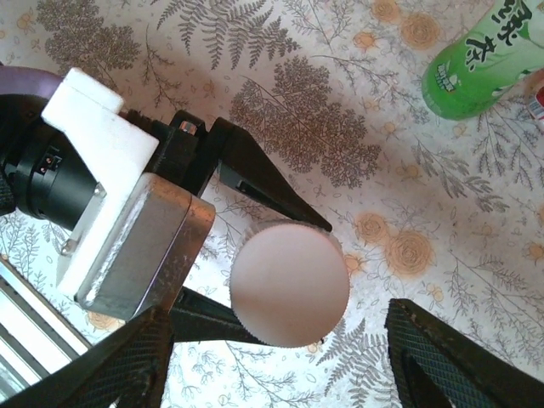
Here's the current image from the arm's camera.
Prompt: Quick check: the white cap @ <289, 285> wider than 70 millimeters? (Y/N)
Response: N

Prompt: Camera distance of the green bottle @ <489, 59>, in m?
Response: Roughly 0.229 meters

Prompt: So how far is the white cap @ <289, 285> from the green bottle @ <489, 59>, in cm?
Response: Roughly 23.0 centimeters

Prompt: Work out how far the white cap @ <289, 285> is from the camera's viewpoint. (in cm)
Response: Roughly 10.3 centimeters

